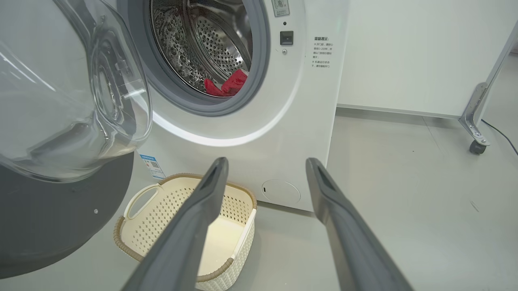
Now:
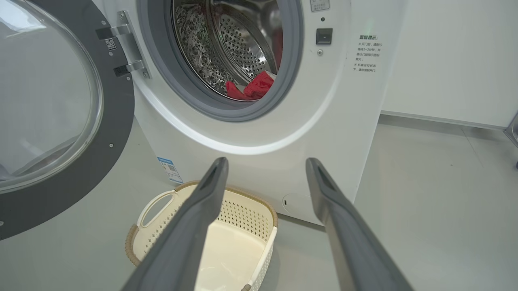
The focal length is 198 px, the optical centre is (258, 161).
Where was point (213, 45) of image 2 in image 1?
[191, 46]
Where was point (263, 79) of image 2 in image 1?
[239, 77]
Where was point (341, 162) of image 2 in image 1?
[309, 148]
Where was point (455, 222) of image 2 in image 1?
[415, 200]
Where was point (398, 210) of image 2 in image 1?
[366, 192]
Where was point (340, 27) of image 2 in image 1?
[299, 30]
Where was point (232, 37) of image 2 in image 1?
[209, 38]
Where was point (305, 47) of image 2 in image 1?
[272, 47]
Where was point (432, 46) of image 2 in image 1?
[391, 45]
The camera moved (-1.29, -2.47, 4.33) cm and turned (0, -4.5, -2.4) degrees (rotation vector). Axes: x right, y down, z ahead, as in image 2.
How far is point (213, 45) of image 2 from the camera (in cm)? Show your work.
In image 1: (191, 46)
Lens distortion: small
Without the rotation = (191, 46) rotated by (0, 4.5, 2.4) degrees = (213, 46)
Shift in y = 46 − 45 = 1 px, too small to triangulate
Estimated depth ≈ 70.2 cm
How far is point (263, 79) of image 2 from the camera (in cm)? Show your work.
In image 1: (239, 77)
Lens distortion: small
Without the rotation = (239, 77) rotated by (0, 4.5, 2.4) degrees = (258, 77)
Shift in x = 258 − 263 = -5 px, too small to triangulate
Estimated depth ≈ 44.9 cm
